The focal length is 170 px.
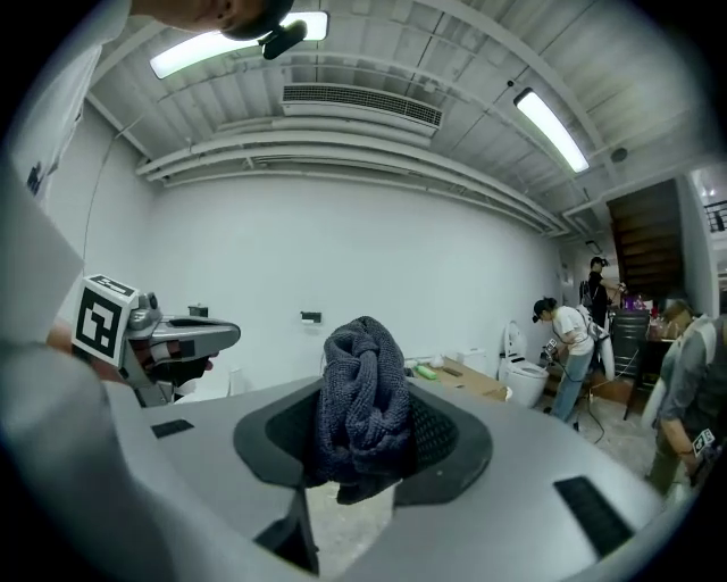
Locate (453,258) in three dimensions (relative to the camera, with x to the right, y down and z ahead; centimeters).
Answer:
(97.7, -37.2, 173.4)

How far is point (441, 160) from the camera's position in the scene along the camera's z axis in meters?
1.24

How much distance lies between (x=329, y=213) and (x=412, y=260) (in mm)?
926

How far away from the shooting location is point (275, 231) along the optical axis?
1.43 metres

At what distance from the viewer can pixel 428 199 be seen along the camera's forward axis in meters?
1.72

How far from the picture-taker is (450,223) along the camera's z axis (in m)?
1.75

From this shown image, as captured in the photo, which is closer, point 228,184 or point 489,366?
point 228,184

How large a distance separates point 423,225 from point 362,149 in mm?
946

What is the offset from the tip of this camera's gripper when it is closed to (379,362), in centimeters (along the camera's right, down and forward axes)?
(1.6, -1.2, -0.9)

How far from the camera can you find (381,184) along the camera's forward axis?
1.63 metres

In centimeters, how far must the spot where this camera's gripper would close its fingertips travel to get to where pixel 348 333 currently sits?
2.7

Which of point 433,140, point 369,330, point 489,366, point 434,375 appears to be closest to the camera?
point 369,330

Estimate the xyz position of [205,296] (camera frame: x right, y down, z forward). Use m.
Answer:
(-1.504, 0.033, 1.273)

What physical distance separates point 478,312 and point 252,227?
99.84 inches

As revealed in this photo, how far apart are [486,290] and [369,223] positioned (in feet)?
5.13

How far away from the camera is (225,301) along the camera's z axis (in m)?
1.31

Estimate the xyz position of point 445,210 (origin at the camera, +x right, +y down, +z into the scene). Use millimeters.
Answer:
(936, -941, 1756)

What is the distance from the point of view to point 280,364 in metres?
1.37

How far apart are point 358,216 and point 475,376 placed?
1.71m

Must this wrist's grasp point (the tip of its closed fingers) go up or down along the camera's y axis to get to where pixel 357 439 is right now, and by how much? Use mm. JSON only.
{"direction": "down", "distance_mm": 23}

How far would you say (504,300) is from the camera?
6.064 feet

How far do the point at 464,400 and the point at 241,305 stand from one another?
171.6cm

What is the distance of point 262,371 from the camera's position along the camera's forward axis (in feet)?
4.39

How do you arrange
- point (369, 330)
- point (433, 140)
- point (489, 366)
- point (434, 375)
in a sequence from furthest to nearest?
point (489, 366), point (433, 140), point (434, 375), point (369, 330)

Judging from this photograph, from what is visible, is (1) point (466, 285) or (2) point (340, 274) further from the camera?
(1) point (466, 285)

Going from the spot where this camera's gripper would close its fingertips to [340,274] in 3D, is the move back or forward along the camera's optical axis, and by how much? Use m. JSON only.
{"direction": "forward", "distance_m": 1.405}

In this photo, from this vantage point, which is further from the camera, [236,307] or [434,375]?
[236,307]
